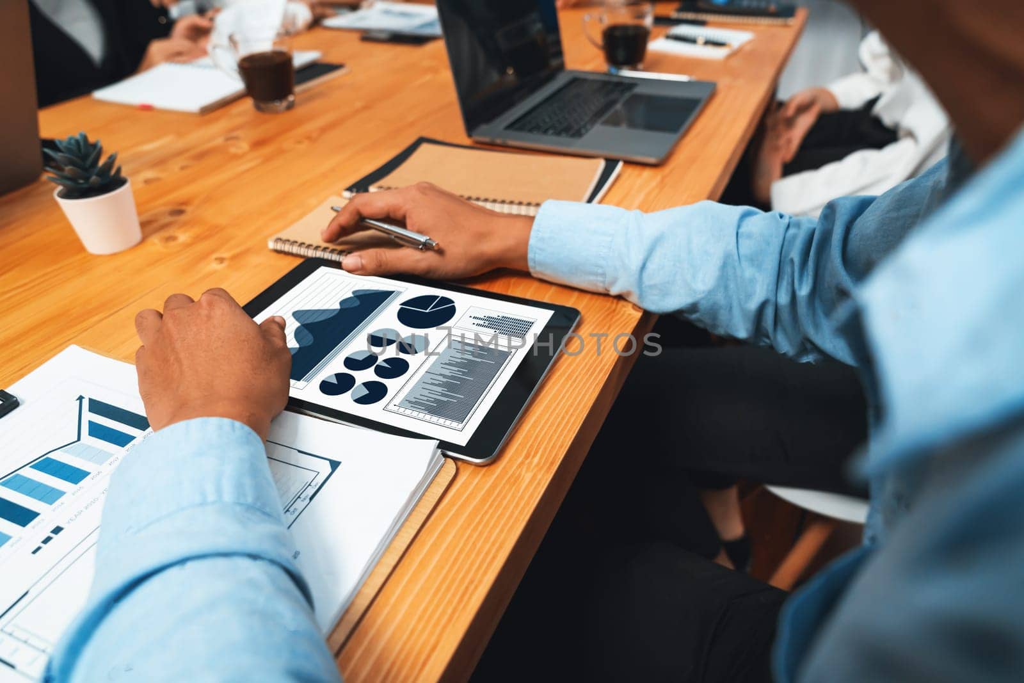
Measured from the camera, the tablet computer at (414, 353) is 0.591m away.
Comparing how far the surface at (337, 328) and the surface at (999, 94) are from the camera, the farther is the surface at (337, 328).
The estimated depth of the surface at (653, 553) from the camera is 0.672m.
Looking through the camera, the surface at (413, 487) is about 0.492m away.
